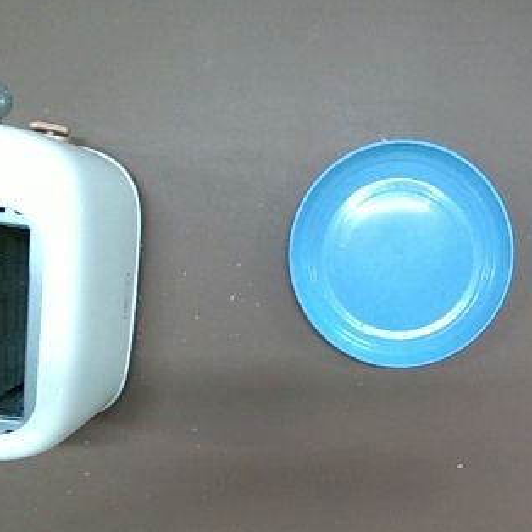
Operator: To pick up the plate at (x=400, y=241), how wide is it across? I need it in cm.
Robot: 19.6 centimeters.
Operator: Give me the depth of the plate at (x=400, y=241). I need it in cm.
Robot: 59.0 centimeters.
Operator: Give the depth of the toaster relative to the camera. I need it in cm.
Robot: 41.5 centimeters.
